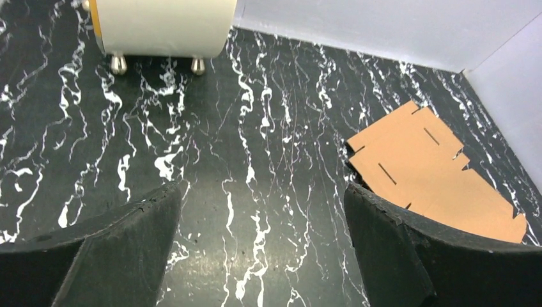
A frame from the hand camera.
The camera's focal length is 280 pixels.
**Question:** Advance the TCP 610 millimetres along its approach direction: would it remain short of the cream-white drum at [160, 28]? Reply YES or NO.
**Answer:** NO

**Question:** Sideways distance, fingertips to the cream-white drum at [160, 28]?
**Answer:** left: 137 millimetres

